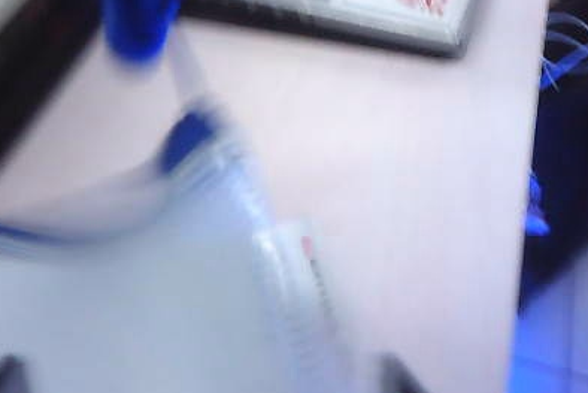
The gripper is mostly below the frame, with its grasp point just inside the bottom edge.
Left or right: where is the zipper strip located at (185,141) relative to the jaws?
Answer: left
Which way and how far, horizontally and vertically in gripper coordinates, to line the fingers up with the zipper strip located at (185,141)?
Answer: left 0.045 m; down 0.151 m
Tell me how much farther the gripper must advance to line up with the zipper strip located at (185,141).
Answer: 0.304 m
